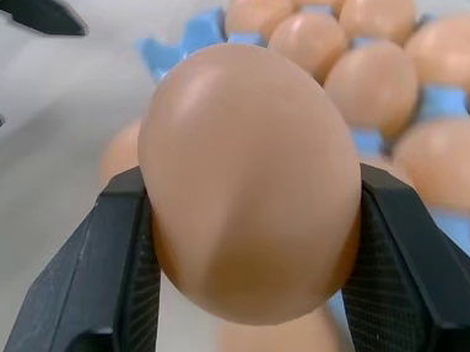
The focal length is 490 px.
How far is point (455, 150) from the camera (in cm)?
17.2
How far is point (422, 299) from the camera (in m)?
0.059
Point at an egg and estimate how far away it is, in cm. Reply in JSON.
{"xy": [249, 166], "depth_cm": 7.1}
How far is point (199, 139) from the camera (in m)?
0.073
